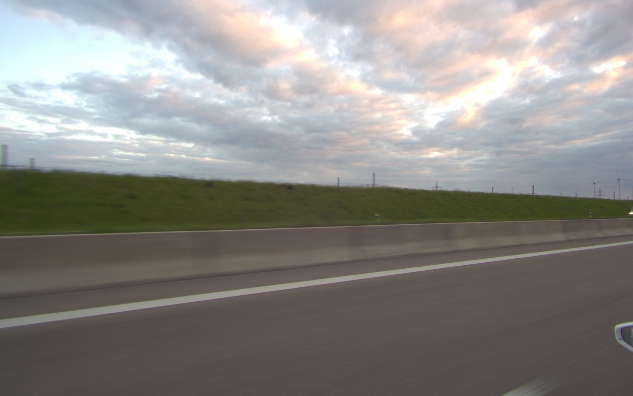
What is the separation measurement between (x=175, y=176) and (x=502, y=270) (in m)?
29.4

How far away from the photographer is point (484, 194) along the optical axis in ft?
177

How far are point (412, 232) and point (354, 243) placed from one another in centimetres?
201

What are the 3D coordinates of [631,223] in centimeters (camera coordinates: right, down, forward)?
(1636, 119, 1701)

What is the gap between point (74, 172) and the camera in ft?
86.3

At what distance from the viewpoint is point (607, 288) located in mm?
5816

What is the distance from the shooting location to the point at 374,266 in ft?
23.2

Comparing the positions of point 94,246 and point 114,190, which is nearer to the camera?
point 94,246

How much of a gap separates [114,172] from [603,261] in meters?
32.1

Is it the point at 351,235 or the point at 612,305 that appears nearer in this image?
the point at 612,305

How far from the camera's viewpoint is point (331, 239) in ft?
24.6

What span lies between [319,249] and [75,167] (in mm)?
28333

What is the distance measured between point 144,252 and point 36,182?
25.7 metres

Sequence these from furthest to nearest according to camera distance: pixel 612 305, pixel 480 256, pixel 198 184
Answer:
pixel 198 184, pixel 480 256, pixel 612 305

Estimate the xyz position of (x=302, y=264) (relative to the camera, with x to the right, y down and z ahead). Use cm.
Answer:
(-34, 129, 687)

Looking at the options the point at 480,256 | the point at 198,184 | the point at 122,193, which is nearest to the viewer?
the point at 480,256

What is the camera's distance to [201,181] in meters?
30.9

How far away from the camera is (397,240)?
28.1ft

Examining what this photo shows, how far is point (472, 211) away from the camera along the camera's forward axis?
149ft

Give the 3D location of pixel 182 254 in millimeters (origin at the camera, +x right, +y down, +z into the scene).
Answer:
(-2461, 944, 5863)

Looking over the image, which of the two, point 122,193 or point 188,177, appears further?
point 188,177

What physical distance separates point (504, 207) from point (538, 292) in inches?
2075

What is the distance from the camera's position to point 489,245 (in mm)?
10325
